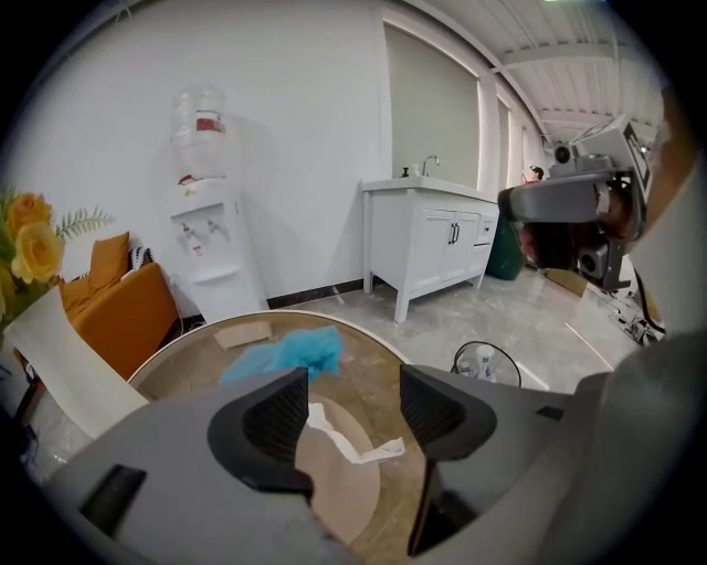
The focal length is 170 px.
Estimate the distance from the camera to pixel (x=312, y=307).
1.178 meters
which is nearer, pixel (x=497, y=300) or pixel (x=400, y=245)
pixel (x=400, y=245)
I'm checking: pixel (x=218, y=345) further than 0.7 meters from the camera? Reply YES or NO.
NO
Does pixel (x=404, y=328) lie beyond 0.7 meters of the camera? Reply YES or NO.
YES
When you look at this photo, can you tell me which of the two, pixel (x=203, y=330) or pixel (x=296, y=272), is positioned farther away from the camera that took it?
pixel (x=296, y=272)
Using depth, how far is pixel (x=400, y=245) from pixel (x=404, y=328)?
0.491 meters
